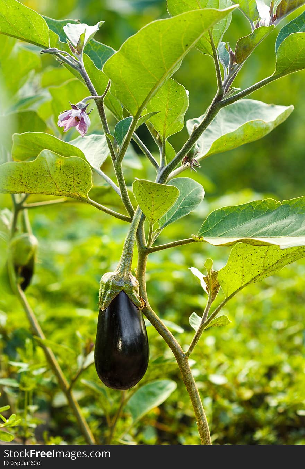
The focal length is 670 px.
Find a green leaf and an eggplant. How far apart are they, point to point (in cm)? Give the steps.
Green leaf: at (156, 55), depth ≈ 82.1 cm
Eggplant: at (121, 344), depth ≈ 89.1 cm
Difference in the image plane ≈ 36.7 cm
Depth difference = 89.1 − 82.1 = 7.0 cm
Total distance = √(difference in the image plane² + depth difference²) = √(36.7² + 7.0²) = 37.4 cm
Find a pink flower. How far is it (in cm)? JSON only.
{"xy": [75, 119], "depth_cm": 93.9}
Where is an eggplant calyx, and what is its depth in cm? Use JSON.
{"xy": [119, 286], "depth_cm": 90.4}
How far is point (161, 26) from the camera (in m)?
0.792
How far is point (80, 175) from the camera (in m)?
0.900
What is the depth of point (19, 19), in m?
0.931
